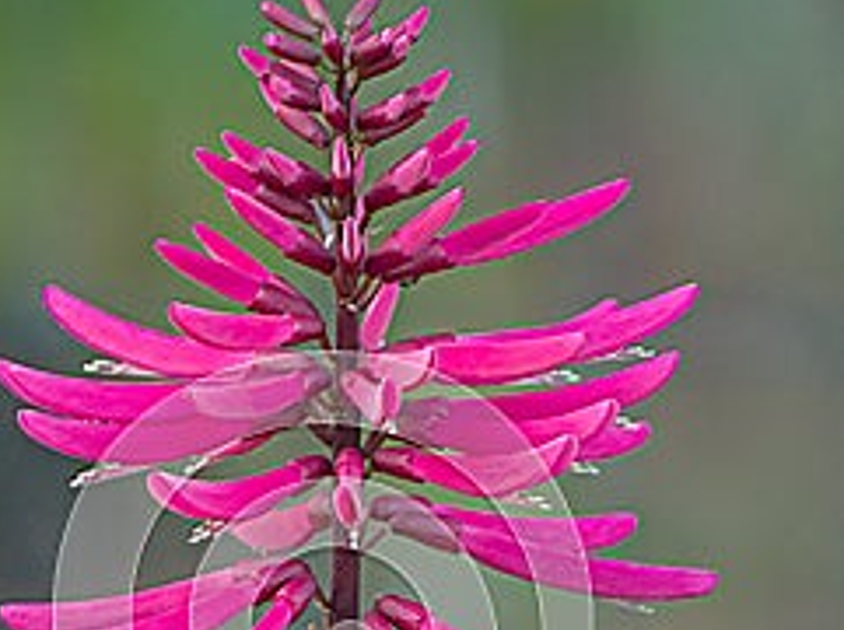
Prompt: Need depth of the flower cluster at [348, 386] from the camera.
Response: 55.9 cm

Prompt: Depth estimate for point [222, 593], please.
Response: 56.8 cm

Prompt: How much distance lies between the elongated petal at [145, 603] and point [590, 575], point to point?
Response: 8.3 cm

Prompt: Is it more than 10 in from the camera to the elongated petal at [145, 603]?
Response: yes

